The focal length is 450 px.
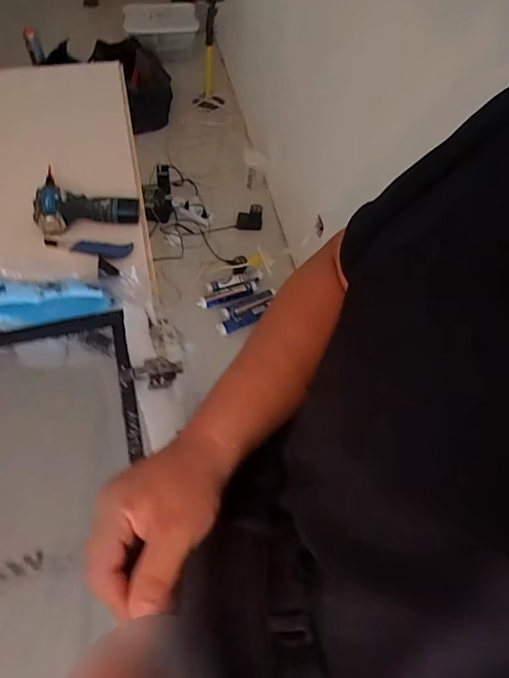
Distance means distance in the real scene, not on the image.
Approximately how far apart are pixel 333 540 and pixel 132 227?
2.620 ft

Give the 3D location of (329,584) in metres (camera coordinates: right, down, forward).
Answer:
(0.038, 0.124, 0.251)

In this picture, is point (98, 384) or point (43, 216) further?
point (43, 216)

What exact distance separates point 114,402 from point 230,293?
3.343ft

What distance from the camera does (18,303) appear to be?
2.366 ft

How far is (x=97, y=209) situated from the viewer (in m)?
0.891

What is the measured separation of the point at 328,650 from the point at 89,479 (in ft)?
1.769

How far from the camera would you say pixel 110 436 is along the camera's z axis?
2.428ft

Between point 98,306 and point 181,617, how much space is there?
1.646ft

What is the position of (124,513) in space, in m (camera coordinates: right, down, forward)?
(-0.091, 0.118, 0.324)

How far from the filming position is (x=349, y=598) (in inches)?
9.46

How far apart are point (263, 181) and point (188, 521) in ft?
6.285

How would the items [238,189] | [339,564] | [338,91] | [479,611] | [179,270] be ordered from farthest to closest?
[238,189]
[179,270]
[338,91]
[339,564]
[479,611]

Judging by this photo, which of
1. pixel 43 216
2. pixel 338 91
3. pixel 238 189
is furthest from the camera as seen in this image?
pixel 238 189

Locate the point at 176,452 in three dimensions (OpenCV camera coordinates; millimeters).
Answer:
(-61, 84, 355)

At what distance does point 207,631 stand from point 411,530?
0.221m

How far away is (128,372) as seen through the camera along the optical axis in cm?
71.2

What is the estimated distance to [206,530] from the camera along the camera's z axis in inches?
13.12

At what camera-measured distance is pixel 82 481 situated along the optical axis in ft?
2.340

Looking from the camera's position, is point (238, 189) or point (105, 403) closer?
point (105, 403)

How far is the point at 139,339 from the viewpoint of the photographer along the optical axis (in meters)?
0.782

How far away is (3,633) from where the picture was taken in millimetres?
613

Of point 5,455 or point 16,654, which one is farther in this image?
point 5,455
